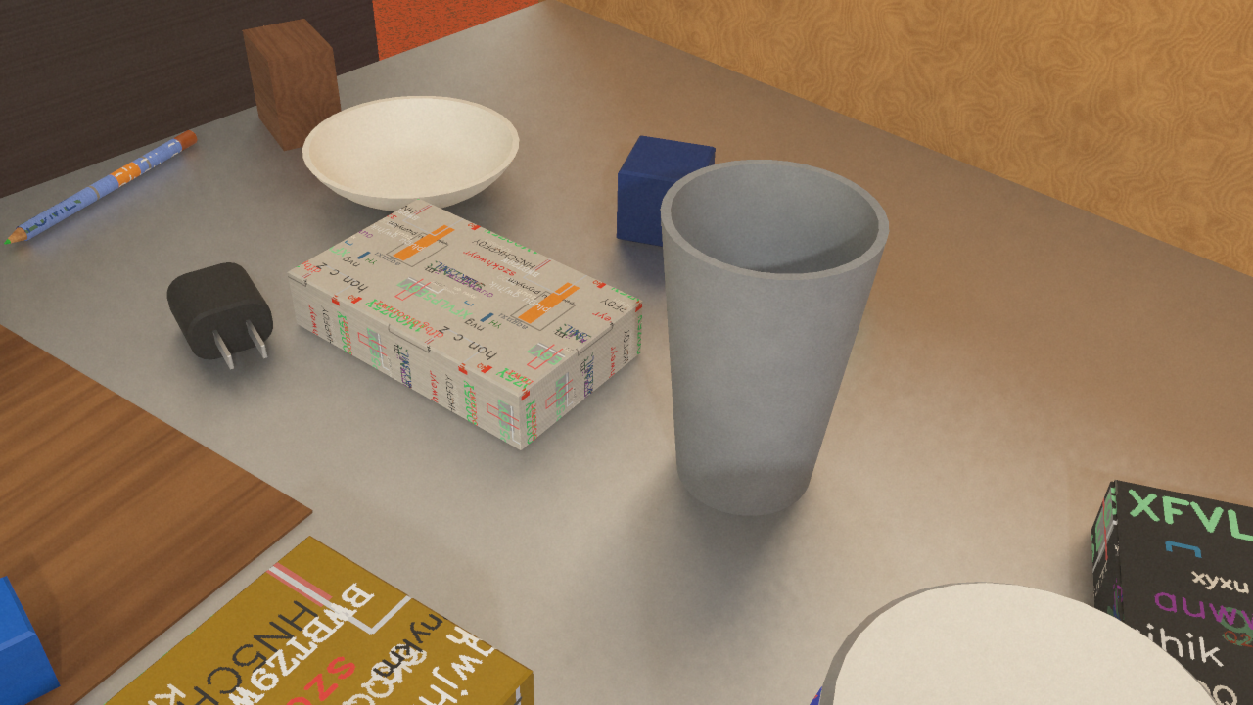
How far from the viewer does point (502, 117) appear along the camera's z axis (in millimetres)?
562

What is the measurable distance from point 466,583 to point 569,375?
89 mm

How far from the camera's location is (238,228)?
20.43 inches

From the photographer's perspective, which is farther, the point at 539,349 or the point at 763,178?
the point at 539,349

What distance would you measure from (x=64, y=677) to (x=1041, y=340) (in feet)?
1.218

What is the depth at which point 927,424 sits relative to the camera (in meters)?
0.426

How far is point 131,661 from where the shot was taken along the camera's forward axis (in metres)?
0.336

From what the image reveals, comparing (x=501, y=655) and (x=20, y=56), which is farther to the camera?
(x=20, y=56)

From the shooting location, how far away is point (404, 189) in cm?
54.1

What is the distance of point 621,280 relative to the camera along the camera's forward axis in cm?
49.4

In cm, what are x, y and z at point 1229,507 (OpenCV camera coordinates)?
(19.0, 4.9, 36.3)

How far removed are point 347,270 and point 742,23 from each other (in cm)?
30.2

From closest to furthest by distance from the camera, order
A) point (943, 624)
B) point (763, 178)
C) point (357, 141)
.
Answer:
point (943, 624), point (763, 178), point (357, 141)

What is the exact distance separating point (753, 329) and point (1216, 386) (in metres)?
0.228

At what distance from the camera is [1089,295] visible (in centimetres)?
49.4

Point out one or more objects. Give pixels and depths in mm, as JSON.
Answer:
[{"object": "box", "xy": [469, 318], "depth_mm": 426}, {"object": "bowl", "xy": [411, 151], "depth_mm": 570}]

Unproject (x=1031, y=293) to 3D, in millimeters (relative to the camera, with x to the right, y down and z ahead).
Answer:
(174, -25, 494)

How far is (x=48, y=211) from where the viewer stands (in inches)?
20.20
